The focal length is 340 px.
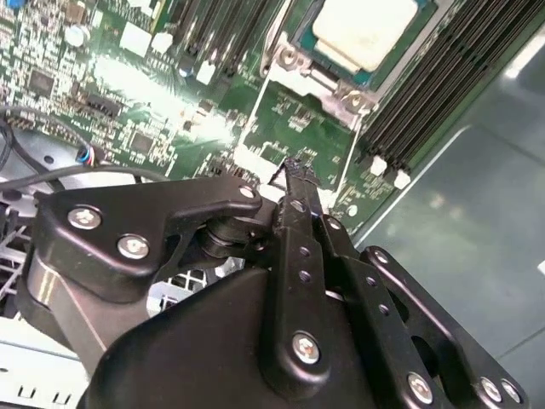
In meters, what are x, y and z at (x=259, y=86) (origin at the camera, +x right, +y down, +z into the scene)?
(-0.007, -0.066, 0.190)

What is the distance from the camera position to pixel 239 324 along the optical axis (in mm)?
69

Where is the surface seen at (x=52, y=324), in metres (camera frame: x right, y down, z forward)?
(-0.048, 0.027, 0.074)

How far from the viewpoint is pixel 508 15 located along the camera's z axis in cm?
17.9

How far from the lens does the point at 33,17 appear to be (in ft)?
0.533

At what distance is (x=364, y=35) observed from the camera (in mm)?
172

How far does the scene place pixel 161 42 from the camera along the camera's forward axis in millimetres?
154

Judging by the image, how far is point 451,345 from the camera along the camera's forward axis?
0.299ft

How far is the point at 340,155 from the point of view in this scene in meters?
0.219

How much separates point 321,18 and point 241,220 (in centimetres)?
11.6

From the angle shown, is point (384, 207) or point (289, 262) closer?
point (289, 262)

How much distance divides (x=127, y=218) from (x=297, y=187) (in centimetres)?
8.6

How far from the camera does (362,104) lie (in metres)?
0.195

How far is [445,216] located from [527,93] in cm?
7.7

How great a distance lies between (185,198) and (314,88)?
11.7 centimetres

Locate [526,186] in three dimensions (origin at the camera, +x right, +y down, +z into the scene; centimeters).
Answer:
(12.2, -0.8, 15.9)

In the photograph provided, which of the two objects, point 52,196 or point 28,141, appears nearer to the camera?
point 52,196

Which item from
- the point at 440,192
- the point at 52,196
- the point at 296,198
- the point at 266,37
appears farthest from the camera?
the point at 440,192

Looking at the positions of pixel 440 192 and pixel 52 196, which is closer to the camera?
pixel 52 196

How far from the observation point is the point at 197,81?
186 millimetres

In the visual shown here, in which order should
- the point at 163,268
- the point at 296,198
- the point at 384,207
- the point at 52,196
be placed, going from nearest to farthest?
1. the point at 52,196
2. the point at 163,268
3. the point at 296,198
4. the point at 384,207

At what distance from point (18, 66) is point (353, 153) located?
194mm
